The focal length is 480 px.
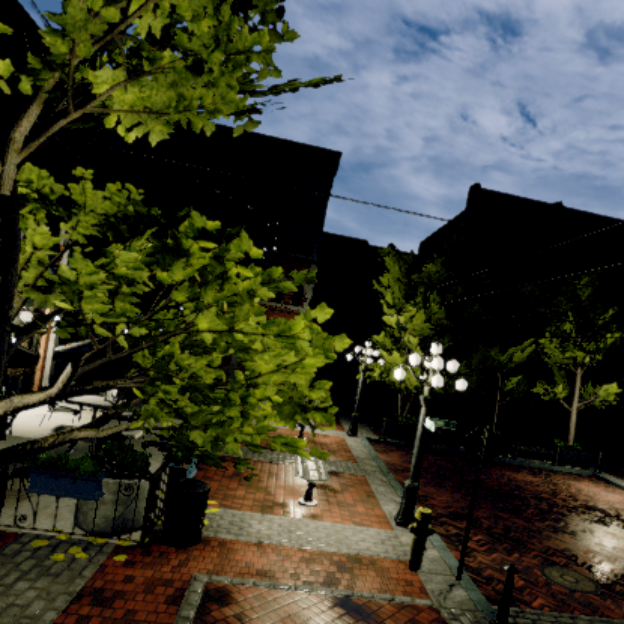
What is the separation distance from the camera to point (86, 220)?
15.0ft

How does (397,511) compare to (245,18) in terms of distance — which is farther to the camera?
(397,511)

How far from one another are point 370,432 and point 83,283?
18175 mm

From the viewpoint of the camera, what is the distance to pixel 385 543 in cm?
804

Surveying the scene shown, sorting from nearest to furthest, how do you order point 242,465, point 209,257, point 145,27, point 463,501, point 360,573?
point 209,257 < point 145,27 < point 242,465 < point 360,573 < point 463,501

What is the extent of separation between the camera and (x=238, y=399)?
2.93 m

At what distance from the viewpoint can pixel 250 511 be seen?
8709mm

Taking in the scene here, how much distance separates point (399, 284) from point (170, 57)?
17035 millimetres

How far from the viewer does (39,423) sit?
12.8 metres

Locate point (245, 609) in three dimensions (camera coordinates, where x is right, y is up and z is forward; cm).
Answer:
(-78, -361, 551)

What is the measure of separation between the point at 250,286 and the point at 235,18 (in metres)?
1.67

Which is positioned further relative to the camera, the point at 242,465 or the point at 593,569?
the point at 593,569

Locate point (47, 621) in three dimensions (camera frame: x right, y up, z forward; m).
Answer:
(-2.69, -3.20, 4.83)

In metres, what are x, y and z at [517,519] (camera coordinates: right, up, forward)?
(5.10, -5.16, 11.02)

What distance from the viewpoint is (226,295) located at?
8.53ft

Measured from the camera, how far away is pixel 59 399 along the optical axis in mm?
3183

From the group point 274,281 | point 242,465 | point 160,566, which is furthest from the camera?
point 160,566

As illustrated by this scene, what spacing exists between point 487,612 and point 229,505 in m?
4.88

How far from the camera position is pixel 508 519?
35.8 feet

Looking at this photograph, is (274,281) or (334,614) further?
(334,614)

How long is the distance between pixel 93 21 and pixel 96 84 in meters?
0.34

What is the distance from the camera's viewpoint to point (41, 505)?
766cm

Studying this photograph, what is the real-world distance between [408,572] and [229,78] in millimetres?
7048
